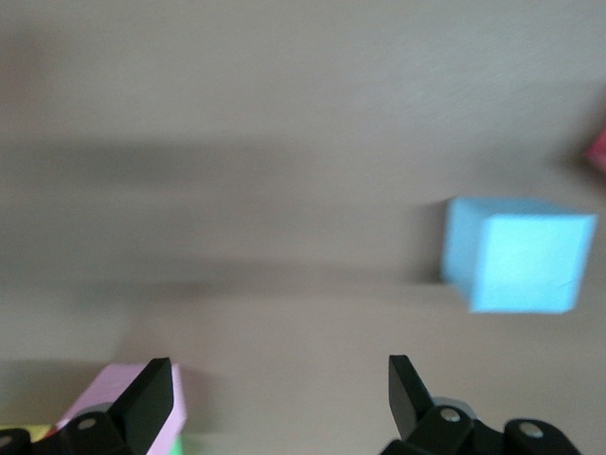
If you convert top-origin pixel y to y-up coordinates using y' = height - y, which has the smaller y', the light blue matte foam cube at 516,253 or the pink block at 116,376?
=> the pink block
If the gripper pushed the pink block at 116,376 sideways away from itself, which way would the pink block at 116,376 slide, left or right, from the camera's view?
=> left
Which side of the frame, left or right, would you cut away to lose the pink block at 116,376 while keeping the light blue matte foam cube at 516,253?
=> left
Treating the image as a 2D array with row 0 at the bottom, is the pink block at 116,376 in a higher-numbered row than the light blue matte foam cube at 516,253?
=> no
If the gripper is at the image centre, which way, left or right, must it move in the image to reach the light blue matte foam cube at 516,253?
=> right
